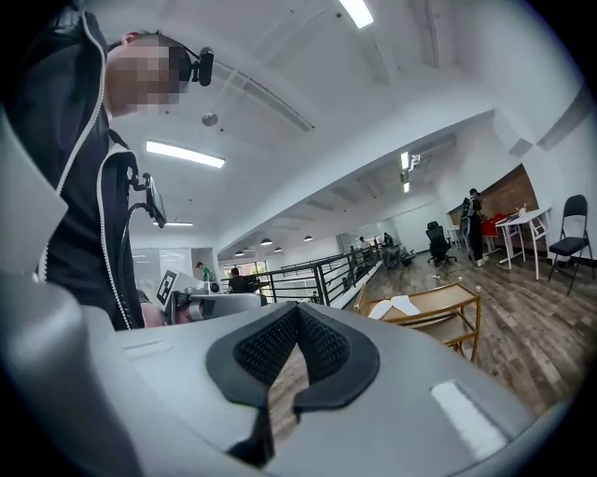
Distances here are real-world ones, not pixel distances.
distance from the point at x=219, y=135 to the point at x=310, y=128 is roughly 5.8 ft
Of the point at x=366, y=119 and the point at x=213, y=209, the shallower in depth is the point at x=366, y=119.
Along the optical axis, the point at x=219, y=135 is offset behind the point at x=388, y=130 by 2.3 ft.
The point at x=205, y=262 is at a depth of 16.0 ft.
